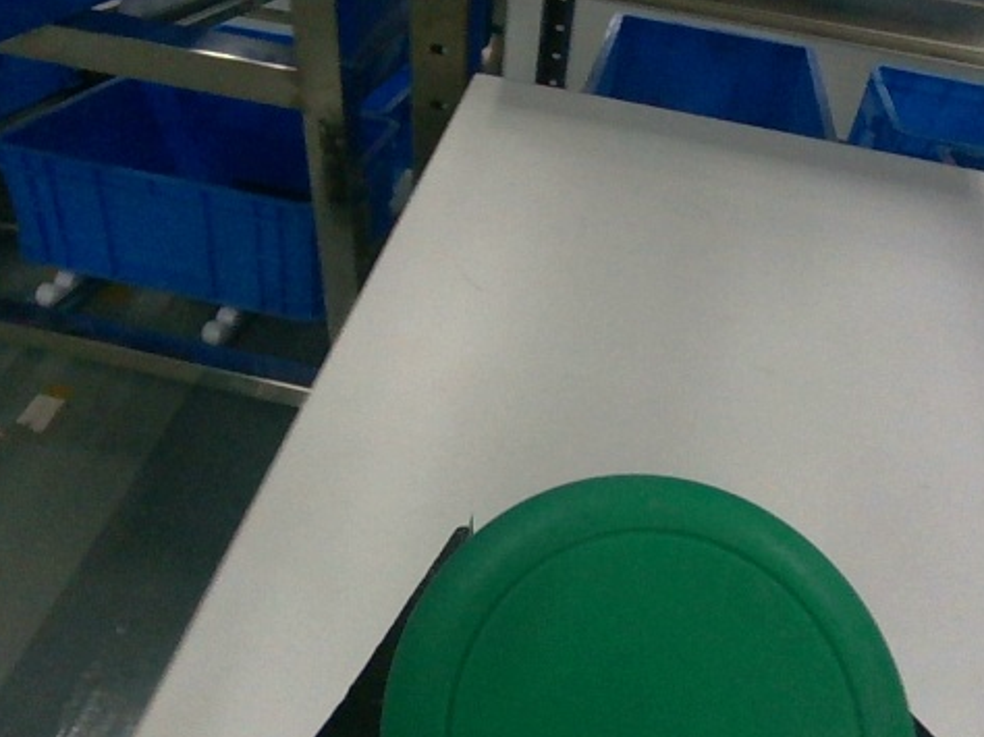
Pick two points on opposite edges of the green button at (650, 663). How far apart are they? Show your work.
Real span ~ 3.9 cm
Edge pixels: (393, 663), (893, 663)
Span in pixels = 893 - 393 = 500 px
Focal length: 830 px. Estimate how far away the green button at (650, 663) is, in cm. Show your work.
Distance = focal length * real span / span in pixels = 830 * 3.9 / 500 = 6.5 cm
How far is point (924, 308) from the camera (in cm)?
44.7
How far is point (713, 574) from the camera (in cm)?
6.4
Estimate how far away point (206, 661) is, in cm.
28.2
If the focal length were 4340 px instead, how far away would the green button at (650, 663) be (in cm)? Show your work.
Distance = focal length * real span / span in pixels = 4340 * 3.9 / 500 = 33.9 cm
